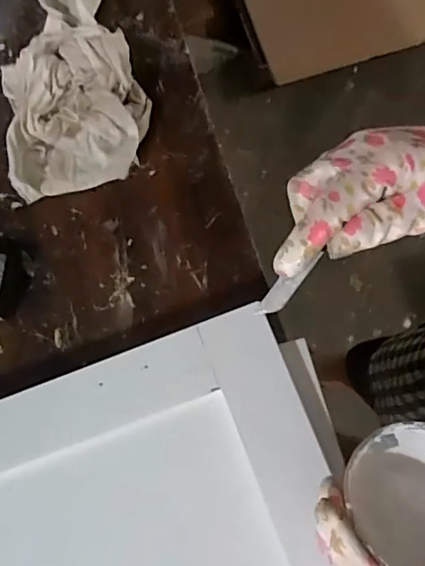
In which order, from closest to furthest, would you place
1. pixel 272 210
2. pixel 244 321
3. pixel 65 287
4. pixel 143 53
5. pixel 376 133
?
pixel 376 133 < pixel 244 321 < pixel 65 287 < pixel 143 53 < pixel 272 210

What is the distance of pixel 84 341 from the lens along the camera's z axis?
1.264 feet

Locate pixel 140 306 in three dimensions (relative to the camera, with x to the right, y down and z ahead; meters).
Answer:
(-0.057, 0.021, 0.394)

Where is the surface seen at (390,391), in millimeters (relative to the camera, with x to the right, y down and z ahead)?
(235, 147, 651)

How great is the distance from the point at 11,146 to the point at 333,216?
26.9 cm

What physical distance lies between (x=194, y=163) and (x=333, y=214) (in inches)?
7.41

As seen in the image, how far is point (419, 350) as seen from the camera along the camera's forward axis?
0.557 metres

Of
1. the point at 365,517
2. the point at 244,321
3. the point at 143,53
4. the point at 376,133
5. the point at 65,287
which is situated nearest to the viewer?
the point at 365,517

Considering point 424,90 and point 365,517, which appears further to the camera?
point 424,90

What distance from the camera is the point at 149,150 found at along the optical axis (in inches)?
17.24

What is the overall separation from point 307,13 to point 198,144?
122.7 centimetres

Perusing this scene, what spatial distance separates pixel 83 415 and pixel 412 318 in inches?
40.46

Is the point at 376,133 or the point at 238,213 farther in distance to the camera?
the point at 238,213

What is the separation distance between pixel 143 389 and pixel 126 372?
0.63 inches

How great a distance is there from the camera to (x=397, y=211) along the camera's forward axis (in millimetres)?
285

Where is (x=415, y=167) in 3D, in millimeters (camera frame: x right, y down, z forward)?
(109, -60, 278)

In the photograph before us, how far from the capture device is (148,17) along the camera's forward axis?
1.564 ft

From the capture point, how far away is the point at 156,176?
431 millimetres

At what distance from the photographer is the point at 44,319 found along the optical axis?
1.295 ft

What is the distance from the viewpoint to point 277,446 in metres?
0.305

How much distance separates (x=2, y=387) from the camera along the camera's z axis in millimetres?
378

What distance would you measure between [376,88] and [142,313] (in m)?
1.168

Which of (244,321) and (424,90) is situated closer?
(244,321)
